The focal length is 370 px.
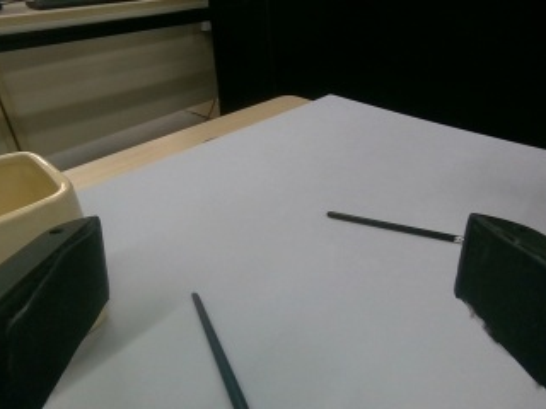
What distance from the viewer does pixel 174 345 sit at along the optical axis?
0.795ft

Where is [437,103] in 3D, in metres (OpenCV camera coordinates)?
(0.452, -0.281, 1.057)

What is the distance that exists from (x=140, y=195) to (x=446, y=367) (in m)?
0.316

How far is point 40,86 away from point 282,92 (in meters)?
0.925

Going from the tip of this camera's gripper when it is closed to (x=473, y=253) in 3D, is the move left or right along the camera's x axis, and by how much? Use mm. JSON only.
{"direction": "right", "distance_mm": 45}

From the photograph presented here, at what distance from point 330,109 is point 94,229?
1.890 ft

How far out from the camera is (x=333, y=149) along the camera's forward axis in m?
0.493

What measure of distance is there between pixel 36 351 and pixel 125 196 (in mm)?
351

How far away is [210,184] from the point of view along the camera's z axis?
41.5 centimetres

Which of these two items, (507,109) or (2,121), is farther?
(2,121)

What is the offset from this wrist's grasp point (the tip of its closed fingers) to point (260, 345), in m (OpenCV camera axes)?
(-0.010, 0.086, 0.132)

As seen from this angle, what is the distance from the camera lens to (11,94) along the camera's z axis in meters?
1.203

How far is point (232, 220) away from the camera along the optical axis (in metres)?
0.359

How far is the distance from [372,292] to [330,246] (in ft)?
0.193

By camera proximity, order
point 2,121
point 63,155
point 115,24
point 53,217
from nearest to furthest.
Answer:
point 53,217 < point 115,24 < point 2,121 < point 63,155

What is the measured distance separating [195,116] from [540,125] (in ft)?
5.544

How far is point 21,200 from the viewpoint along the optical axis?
240 millimetres

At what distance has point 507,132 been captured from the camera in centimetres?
94.6

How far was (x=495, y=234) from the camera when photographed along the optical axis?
81 mm

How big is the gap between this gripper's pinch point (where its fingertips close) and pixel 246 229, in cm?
23.6

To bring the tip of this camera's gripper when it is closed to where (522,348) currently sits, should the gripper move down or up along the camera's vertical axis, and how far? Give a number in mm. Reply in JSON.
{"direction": "down", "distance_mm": 21}

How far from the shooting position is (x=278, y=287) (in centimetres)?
28.9

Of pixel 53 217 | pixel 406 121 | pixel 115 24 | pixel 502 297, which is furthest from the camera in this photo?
pixel 115 24

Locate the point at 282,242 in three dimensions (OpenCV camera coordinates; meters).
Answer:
(0.008, 0.034, 0.334)

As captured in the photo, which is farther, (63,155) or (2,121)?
(63,155)

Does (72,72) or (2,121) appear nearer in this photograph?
(2,121)

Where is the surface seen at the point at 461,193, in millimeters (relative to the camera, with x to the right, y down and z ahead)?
(199, -12, 408)
